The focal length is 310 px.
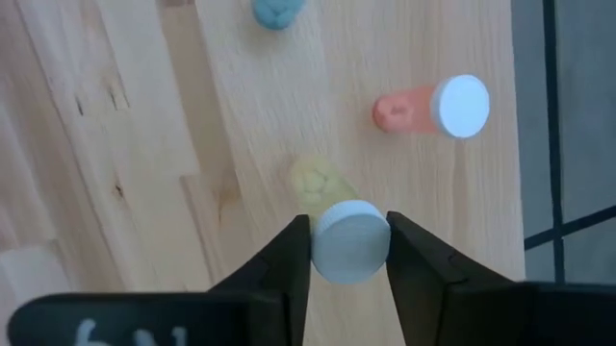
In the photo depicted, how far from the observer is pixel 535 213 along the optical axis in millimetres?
1523

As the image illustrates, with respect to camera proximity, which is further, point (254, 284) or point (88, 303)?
point (254, 284)

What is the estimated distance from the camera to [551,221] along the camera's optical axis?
5.118 feet

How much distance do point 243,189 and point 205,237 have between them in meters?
0.166

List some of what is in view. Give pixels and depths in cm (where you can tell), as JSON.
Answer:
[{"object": "reddish bottle", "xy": [399, 111], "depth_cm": 17.0}, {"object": "blue bottle", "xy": [277, 10]}, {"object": "white cap", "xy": [350, 239], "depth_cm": 9.4}]

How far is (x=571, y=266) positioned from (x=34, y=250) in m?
2.178

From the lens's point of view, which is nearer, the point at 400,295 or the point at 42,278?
the point at 400,295

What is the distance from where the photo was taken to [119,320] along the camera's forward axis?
0.114ft

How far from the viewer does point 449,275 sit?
0.214 feet

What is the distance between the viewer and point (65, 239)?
275mm

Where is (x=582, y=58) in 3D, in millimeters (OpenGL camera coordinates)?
(1258, 552, -1443)

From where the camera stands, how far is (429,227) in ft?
0.691

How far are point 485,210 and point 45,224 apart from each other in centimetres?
35.9

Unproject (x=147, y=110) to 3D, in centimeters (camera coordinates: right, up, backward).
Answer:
(-14.9, 6.0, -28.0)

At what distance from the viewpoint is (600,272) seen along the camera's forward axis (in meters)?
1.735

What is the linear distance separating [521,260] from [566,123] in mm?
1667

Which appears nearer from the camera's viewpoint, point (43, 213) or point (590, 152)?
point (43, 213)

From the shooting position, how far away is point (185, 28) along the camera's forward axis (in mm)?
279
